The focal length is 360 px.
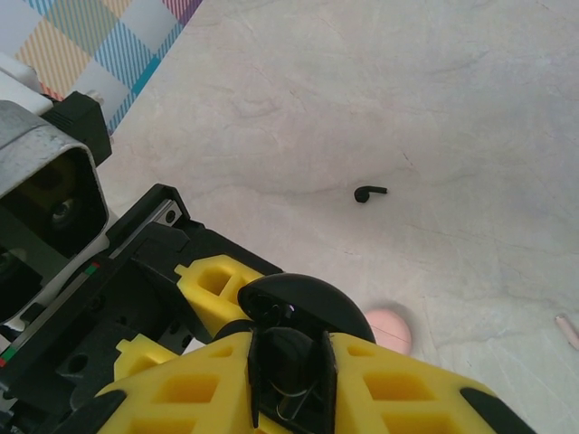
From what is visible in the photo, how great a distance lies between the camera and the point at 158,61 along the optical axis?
721 millimetres

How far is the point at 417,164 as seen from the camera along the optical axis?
35.6 centimetres

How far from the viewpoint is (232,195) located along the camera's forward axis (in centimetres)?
45.2

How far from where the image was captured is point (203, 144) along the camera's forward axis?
516 millimetres

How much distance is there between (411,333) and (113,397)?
28.4 cm

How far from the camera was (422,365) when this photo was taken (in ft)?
0.228

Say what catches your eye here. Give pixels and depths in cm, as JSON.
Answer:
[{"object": "pink case", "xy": [391, 331], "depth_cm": 28.9}]

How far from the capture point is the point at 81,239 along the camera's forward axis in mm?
106

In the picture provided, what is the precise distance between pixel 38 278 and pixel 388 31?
1.529 ft

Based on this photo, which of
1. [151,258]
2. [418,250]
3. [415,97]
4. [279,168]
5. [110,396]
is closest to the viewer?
[110,396]

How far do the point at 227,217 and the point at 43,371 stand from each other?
0.338 metres

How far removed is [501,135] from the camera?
329mm

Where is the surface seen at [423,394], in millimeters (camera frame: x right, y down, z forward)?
(25, 32, 63)

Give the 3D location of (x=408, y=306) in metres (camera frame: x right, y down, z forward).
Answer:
(0.108, 0.077, 0.309)

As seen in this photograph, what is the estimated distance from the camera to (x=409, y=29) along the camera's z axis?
0.426 metres

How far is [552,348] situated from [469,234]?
102mm

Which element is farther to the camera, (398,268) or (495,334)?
(398,268)

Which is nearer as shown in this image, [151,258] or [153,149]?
[151,258]
